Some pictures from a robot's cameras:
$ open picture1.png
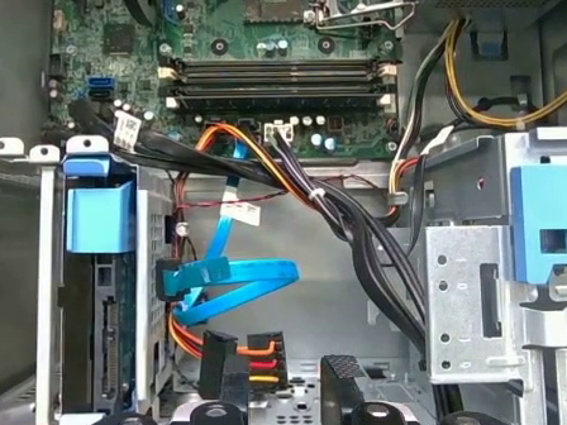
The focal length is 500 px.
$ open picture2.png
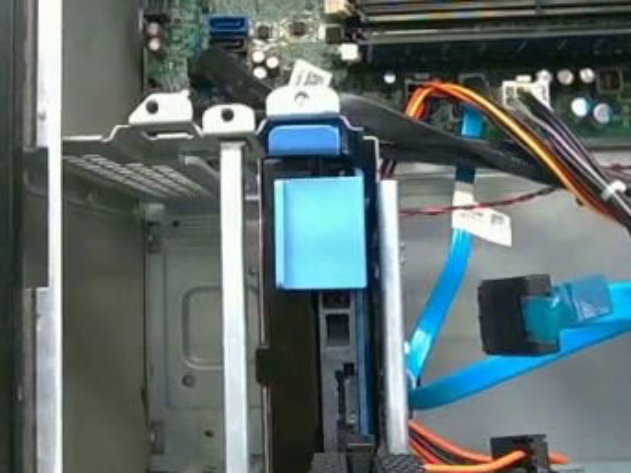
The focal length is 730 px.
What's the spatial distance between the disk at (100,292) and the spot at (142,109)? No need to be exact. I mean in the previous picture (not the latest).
about 7 inches
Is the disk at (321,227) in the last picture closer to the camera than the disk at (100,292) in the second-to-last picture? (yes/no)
yes
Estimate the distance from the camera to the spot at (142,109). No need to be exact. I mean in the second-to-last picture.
about 13 inches
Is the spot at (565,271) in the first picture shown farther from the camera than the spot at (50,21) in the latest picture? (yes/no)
yes
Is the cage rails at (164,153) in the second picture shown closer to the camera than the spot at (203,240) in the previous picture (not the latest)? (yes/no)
yes
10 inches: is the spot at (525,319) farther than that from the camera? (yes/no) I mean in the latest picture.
no
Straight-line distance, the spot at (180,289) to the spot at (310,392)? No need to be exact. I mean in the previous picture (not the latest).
about 8 inches
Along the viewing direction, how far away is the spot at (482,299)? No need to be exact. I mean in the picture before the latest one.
about 8 inches
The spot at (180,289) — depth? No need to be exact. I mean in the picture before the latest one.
about 6 inches
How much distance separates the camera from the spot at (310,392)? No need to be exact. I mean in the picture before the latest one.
about 13 inches
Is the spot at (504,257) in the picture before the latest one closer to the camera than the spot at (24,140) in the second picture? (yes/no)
no
